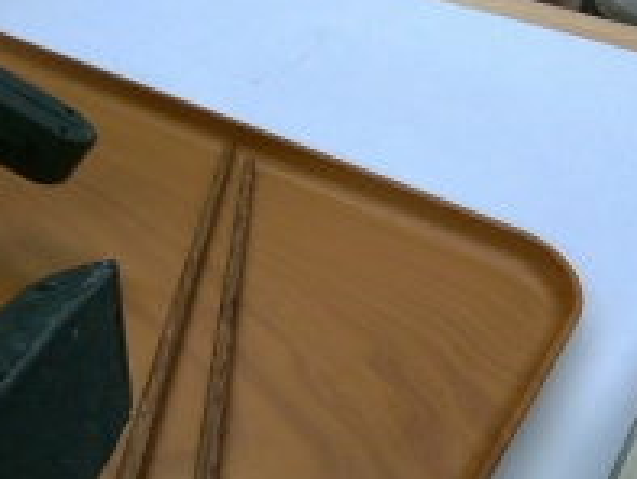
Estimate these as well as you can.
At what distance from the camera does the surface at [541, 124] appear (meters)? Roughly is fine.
0.35 meters
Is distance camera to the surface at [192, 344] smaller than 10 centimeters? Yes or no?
no
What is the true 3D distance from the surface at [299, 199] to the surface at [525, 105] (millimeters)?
146 millimeters
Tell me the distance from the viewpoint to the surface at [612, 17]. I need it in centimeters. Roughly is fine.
184 centimeters
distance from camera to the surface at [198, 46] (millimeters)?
419 millimeters
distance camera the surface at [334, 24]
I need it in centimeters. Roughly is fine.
45 centimeters
